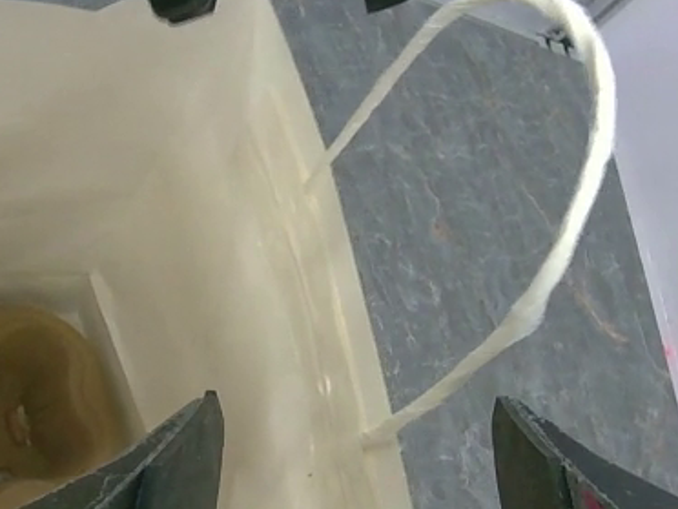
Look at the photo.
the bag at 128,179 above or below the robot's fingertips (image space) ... above
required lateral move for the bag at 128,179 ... left
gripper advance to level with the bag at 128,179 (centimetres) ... 14.9
